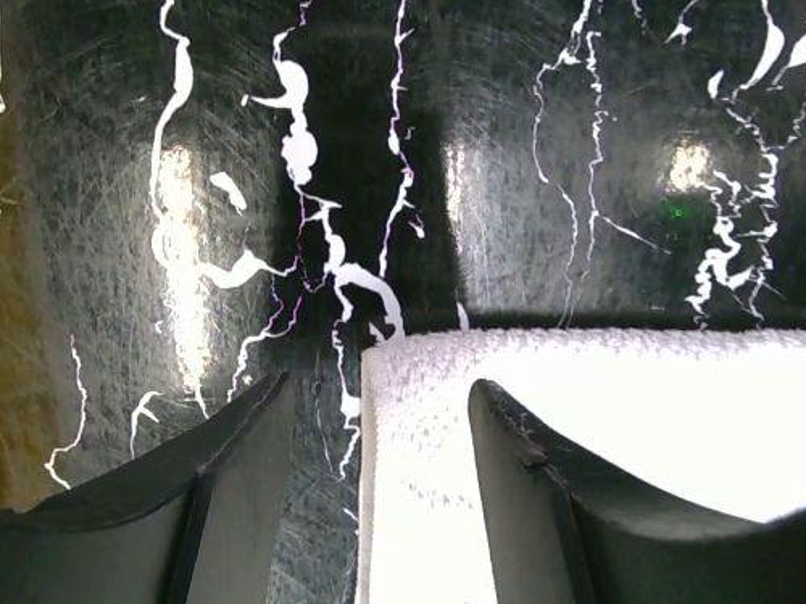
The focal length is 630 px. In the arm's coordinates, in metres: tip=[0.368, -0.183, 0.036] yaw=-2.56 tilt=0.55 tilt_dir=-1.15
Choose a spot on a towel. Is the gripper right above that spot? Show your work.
Towel: at (761, 424)
Going straight down, the gripper lands at: (374, 357)
Gap right in the image ≈ 0.112 m
Gap up in the image ≈ -0.022 m
Image right, in the arm's axes = (cos(yaw), sin(yaw)) = (cos(-2.56), sin(-2.56)) = (-0.836, -0.549)
Image up, in the arm's axes = (-sin(yaw), cos(yaw)) = (0.549, -0.836)
Move = gap right × image right + gap up × image up = 0.112 × (-0.836, -0.549) + (-0.022) × (0.549, -0.836) = (-0.106, -0.043) m
Goal = tip + move = (0.368, -0.183) + (-0.106, -0.043) = (0.262, -0.226) m
Length of the move = √((-0.106)² + (-0.043)²) = 0.114 m
Lined up (within 0.02 m)? 0.114 ≥ 0.02, so no
